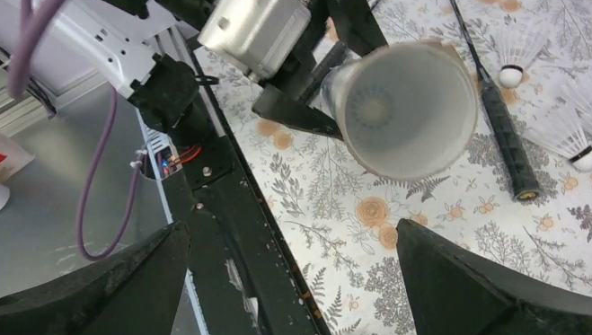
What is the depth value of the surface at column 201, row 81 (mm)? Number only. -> 670
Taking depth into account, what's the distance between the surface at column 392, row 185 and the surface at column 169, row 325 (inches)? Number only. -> 16.2
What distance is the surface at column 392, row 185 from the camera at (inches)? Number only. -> 19.7
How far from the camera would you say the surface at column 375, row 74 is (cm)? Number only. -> 19.7
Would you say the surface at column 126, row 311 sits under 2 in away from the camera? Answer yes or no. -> No.
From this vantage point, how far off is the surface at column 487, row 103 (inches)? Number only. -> 19.8
